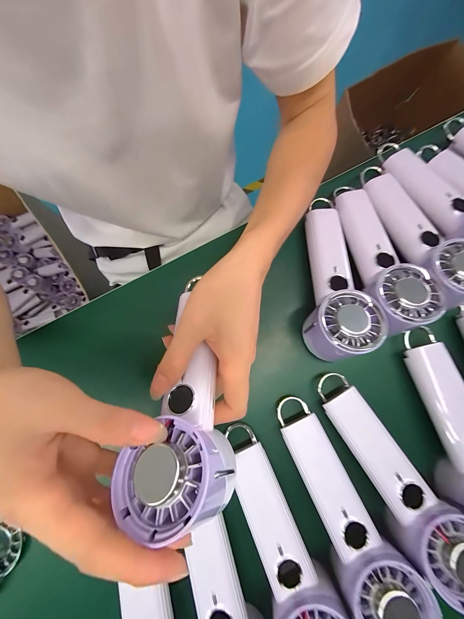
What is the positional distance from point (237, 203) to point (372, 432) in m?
0.378

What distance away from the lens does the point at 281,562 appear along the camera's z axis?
205 mm

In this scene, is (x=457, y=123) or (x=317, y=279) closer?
(x=317, y=279)

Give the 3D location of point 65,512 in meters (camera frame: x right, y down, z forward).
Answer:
(-0.082, 0.100, 0.116)

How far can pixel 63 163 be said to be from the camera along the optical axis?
20.4cm

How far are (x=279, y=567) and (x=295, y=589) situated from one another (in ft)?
0.059

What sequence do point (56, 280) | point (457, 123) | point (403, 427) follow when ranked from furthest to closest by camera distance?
point (56, 280) > point (457, 123) > point (403, 427)

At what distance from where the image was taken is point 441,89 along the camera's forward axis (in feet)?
2.544

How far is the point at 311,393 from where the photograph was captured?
274 millimetres

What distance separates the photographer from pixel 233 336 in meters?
0.169

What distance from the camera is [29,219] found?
39.23 inches

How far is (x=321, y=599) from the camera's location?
189mm

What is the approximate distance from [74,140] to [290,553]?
0.397m

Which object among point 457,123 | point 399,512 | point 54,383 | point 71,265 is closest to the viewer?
point 54,383

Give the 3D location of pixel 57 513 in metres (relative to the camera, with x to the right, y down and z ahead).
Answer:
(-0.084, 0.099, 0.114)

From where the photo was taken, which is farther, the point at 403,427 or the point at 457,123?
the point at 457,123

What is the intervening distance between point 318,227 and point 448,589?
1.117ft

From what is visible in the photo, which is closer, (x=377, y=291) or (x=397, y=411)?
(x=377, y=291)

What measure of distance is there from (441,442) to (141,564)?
0.289 m

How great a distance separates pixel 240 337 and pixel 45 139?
0.708 ft

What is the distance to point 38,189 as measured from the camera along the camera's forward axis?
22.8cm

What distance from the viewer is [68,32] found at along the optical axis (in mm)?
146

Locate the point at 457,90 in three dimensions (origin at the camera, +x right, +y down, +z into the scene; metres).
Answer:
(0.692, -0.672, 0.726)
